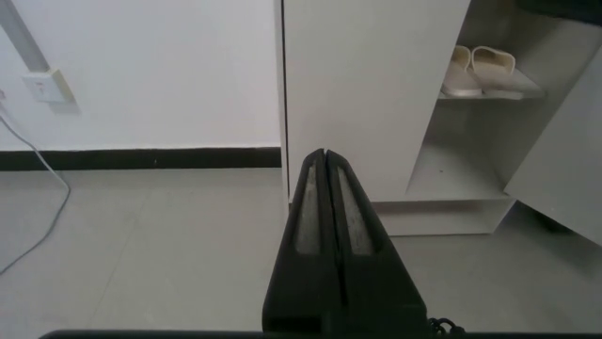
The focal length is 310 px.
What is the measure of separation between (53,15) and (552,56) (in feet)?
2.984

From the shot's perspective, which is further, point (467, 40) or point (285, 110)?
point (467, 40)

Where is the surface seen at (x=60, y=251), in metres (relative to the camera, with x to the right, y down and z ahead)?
(-0.519, 0.170, 0.669)

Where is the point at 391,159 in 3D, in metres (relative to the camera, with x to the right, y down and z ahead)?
(0.159, -0.024, 0.530)

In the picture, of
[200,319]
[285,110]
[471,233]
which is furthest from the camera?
[471,233]

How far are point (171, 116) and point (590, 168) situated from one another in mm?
827

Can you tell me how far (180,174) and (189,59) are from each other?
0.317 m

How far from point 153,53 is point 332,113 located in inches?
17.16

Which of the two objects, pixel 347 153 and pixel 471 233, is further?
pixel 471 233

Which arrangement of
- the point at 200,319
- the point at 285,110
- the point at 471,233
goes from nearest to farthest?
the point at 285,110
the point at 200,319
the point at 471,233

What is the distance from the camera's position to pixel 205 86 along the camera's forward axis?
2.296ft

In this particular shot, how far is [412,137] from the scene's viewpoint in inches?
19.67

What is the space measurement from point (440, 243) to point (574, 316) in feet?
0.850

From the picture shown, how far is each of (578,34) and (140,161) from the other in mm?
941

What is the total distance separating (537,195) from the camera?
22.19 inches

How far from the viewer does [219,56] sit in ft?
2.152

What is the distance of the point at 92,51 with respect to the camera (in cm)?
64.1

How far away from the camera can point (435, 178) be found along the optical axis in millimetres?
647

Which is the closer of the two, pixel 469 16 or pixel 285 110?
pixel 285 110

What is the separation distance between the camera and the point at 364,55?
15.73 inches

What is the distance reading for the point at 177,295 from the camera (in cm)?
59.8

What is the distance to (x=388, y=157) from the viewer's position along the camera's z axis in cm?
52.6

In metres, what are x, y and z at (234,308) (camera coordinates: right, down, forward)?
(-0.121, 0.254, 0.582)
